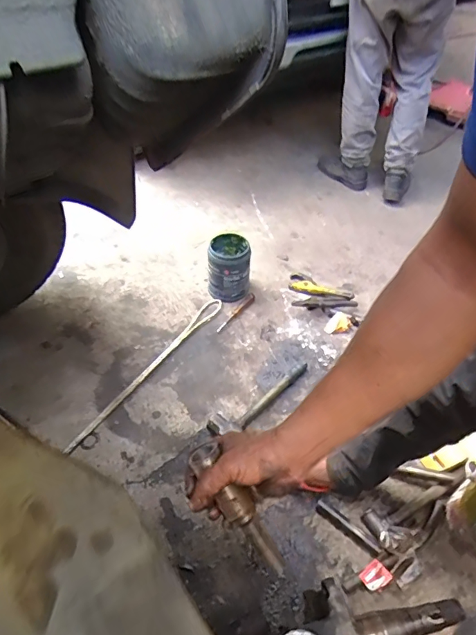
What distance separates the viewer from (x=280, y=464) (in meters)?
0.458

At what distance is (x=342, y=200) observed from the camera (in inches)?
73.86

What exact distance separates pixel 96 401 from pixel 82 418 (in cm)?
5.7

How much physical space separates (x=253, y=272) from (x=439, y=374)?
1.134m

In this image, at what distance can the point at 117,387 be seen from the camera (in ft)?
3.944

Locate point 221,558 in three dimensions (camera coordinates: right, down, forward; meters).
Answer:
(-0.034, 0.501, 0.938)

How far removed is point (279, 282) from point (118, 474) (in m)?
0.784

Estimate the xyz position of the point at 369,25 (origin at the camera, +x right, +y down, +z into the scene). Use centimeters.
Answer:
(42.0, -93.3, 144.6)

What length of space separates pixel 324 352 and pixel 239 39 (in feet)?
3.265

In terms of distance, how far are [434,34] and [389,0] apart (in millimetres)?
194

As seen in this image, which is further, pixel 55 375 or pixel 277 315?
pixel 277 315

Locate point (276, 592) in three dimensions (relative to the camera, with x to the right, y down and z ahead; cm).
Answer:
(7.6, 54.2, 89.1)

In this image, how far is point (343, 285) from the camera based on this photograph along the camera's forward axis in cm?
150.6

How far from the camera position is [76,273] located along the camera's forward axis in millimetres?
1465

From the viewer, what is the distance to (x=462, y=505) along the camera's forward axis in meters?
0.913

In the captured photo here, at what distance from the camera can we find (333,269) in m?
1.546

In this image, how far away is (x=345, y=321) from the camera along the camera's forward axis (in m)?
1.360

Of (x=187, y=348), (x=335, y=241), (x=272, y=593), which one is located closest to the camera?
(x=272, y=593)

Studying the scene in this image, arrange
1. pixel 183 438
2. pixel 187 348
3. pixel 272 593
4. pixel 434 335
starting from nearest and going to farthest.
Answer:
1. pixel 434 335
2. pixel 272 593
3. pixel 183 438
4. pixel 187 348

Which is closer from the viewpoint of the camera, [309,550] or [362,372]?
[362,372]

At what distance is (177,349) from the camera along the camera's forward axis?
128.7 centimetres

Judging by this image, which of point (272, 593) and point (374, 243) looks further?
point (374, 243)

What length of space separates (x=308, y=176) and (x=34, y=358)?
135.1 centimetres
